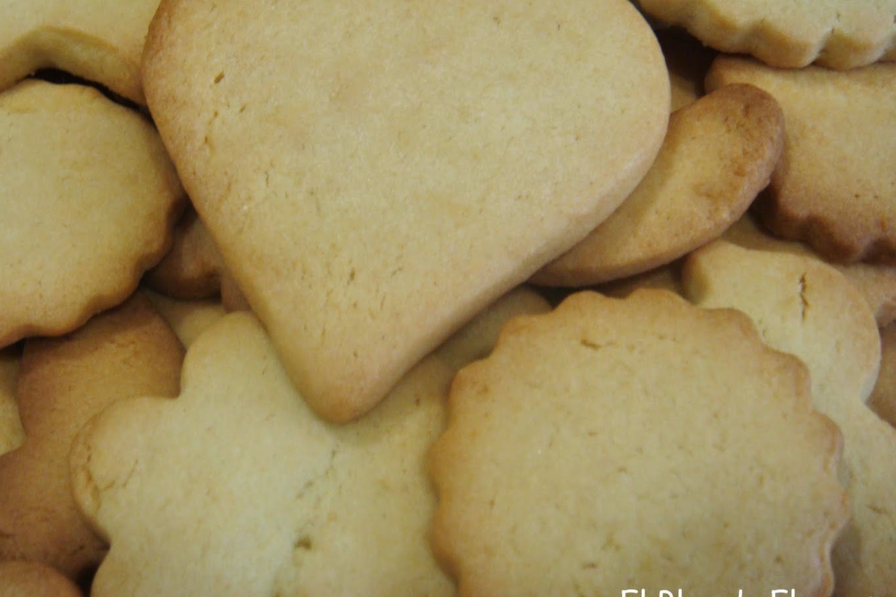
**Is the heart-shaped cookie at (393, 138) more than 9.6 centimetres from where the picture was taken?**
yes

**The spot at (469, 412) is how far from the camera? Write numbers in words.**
sixteen centimetres

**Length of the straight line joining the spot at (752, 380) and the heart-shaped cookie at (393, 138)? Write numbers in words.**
six centimetres

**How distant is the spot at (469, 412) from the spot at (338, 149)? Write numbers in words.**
four centimetres

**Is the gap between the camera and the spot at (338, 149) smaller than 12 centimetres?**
no

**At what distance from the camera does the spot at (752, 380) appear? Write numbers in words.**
sixteen centimetres

